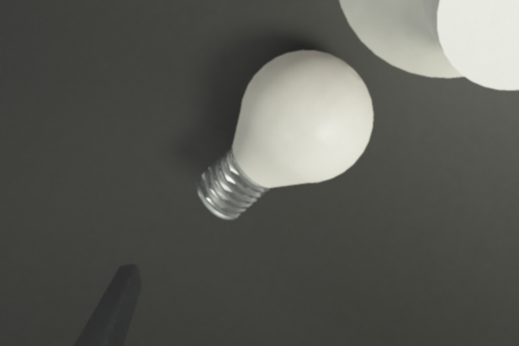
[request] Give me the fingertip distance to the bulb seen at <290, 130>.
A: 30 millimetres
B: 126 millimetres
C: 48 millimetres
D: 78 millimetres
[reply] D
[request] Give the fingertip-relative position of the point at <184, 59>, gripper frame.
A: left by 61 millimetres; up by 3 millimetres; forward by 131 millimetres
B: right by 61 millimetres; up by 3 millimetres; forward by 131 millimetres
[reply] A
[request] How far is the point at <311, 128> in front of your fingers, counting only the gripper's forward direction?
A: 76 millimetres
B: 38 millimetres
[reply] A
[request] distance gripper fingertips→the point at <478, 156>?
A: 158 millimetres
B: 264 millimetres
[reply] A
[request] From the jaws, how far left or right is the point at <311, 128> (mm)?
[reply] left by 5 millimetres
